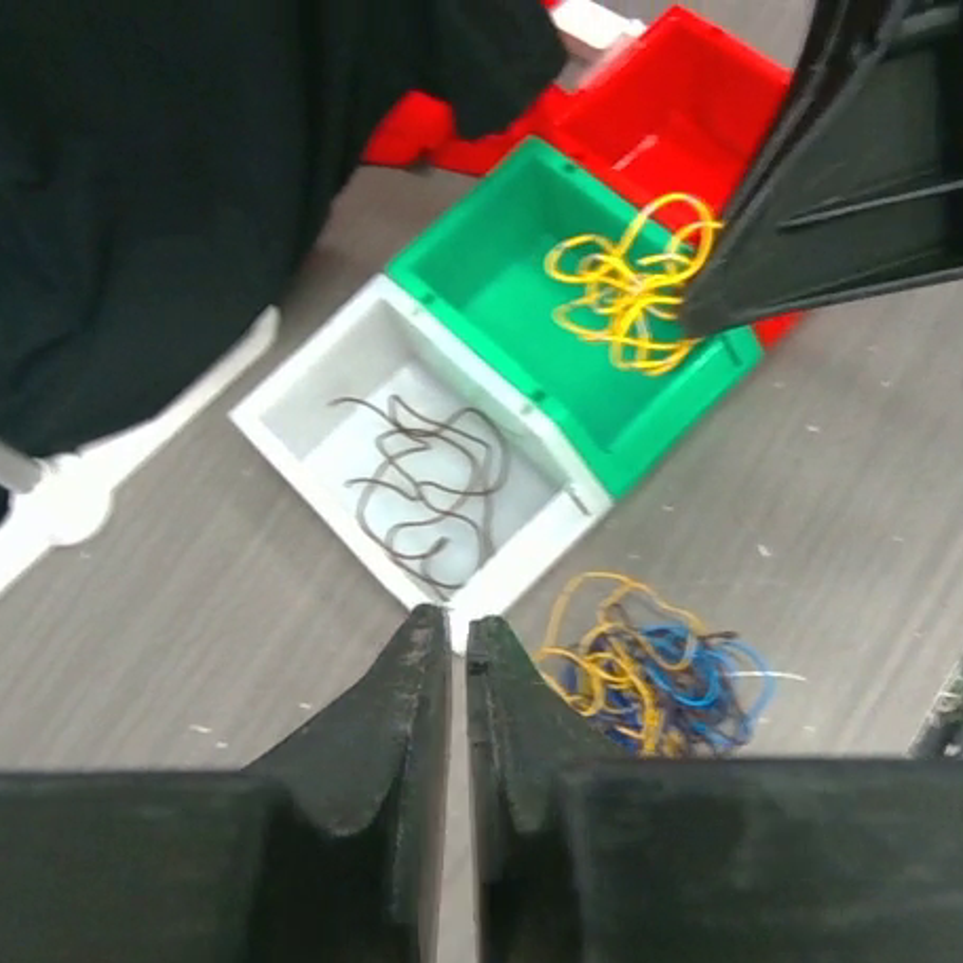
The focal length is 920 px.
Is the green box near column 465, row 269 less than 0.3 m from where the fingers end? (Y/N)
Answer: N
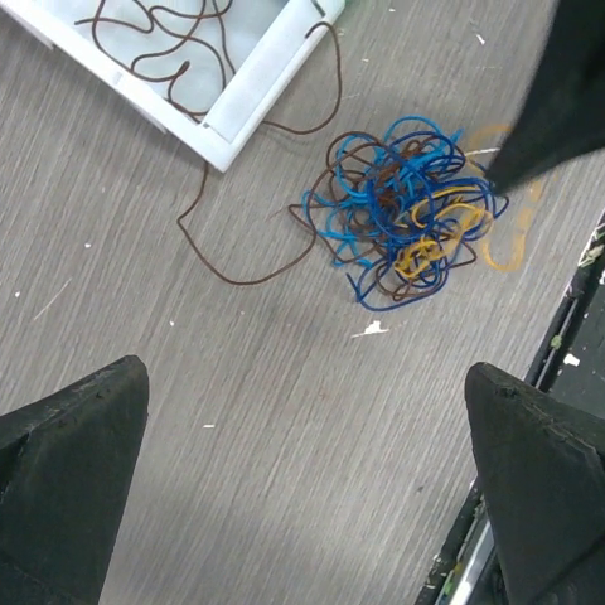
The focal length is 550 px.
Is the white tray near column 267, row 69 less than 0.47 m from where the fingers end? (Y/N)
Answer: Y
